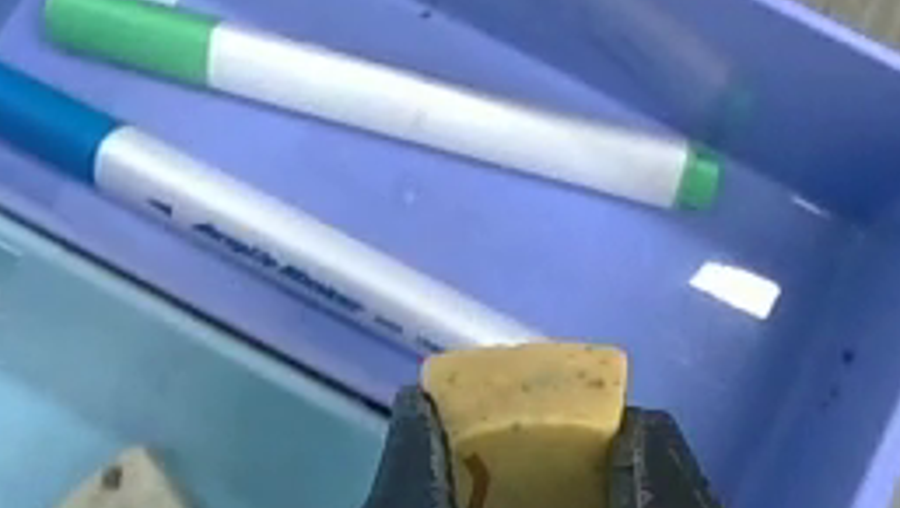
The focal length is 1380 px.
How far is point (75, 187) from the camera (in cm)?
24.7
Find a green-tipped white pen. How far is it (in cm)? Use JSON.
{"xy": [113, 26], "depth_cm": 24.0}
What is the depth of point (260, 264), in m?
0.240
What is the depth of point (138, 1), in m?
0.241
